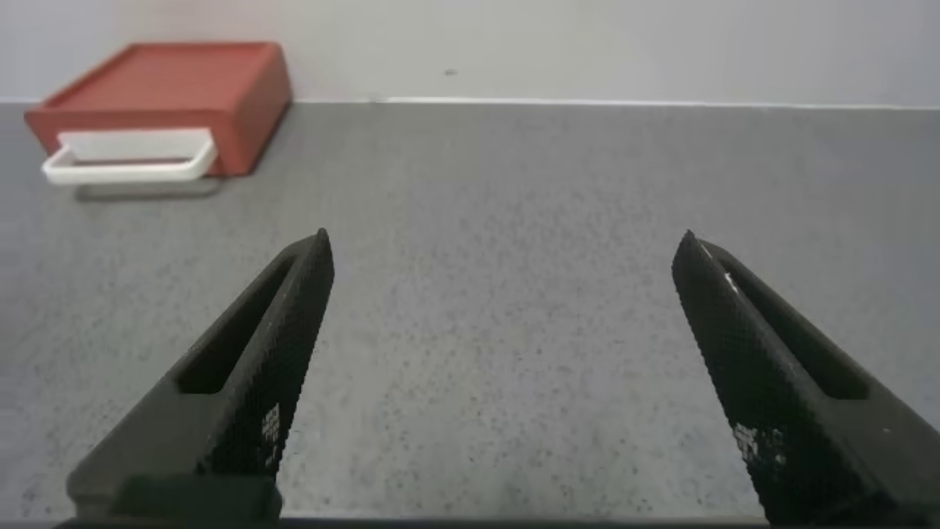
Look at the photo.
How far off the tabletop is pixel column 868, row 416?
21.1cm
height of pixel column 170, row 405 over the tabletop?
21.1cm
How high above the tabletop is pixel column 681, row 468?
0.0cm
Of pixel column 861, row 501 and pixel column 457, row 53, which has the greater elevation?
pixel column 861, row 501
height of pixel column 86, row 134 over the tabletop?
5.8cm
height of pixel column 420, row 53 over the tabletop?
6.5cm
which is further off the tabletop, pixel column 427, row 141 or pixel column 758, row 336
pixel column 758, row 336
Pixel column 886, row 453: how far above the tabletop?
21.2cm
